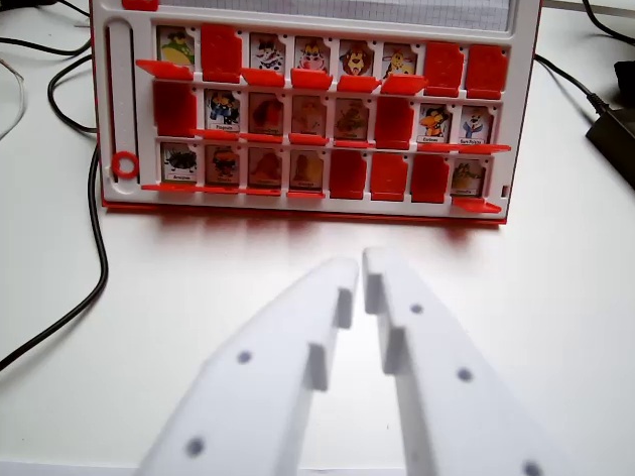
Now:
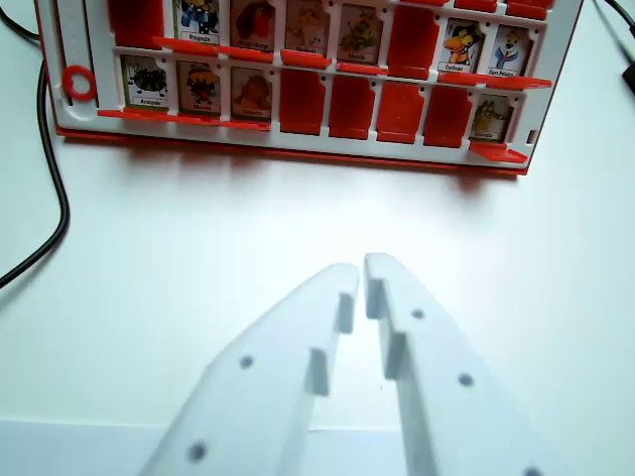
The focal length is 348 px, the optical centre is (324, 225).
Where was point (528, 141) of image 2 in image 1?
[503, 195]
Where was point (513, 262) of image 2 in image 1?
[503, 302]
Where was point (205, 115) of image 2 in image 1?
[226, 185]
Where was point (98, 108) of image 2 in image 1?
[139, 184]
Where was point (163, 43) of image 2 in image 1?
[196, 133]
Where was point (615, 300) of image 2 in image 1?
[604, 333]
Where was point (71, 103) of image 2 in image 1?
[116, 180]
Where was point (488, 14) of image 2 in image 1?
[452, 98]
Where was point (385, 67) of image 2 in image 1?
[373, 141]
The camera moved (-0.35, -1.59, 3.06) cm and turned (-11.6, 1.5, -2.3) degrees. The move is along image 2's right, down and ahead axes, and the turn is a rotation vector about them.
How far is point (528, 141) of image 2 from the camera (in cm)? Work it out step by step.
Match in image 1: (503, 195)
Lens distortion: small
Corrected for the turn = (503, 195) rotated by (11.6, -1.5, 2.3) degrees = (500, 130)
Parallax in x = 500 − 528 = -28 px
Pixels from centre = 500 − 324 = 176 px
Depth = (focal length × move right − pixels from centre × move ahead) ÷ parallax = (348 × (-0.35) − 176 × 3.06) ÷ (-28) = (-121.8 − 538.56) ÷ (-28) = -660.36 ÷ (-28) = 23.6 cm
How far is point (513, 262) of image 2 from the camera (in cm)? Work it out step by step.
Match in image 1: (503, 302)
Lens distortion: small
Corrected for the turn = (503, 302) rotated by (11.6, -1.5, 2.3) degrees = (486, 236)
Parallax in x = 486 − 513 = -27 px
Pixels from centre = 486 − 324 = 162 px
Depth = (focal length × move right − pixels from centre × move ahead) ÷ parallax = (348 × (-0.35) − 162 × 3.06) ÷ (-27) = (-121.8 − 495.72) ÷ (-27) = -617.52 ÷ (-27) = 22.9 cm
